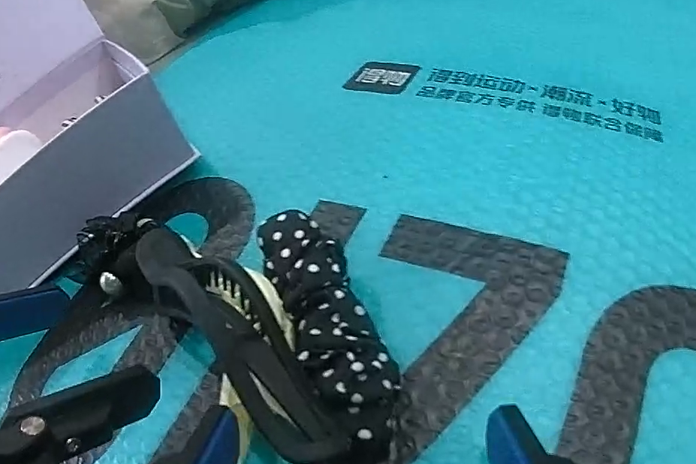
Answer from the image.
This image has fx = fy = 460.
how wide the black white-dotted fabric scrunchie at 342,355 is? In cm, please. Tell me briefly.

Looks like 2.3 centimeters.

Checking: how far is the black white-dotted fabric scrunchie at 342,355 from my camera right now? In cm, please. Tell me briefly.

Close to 13.3 centimeters.

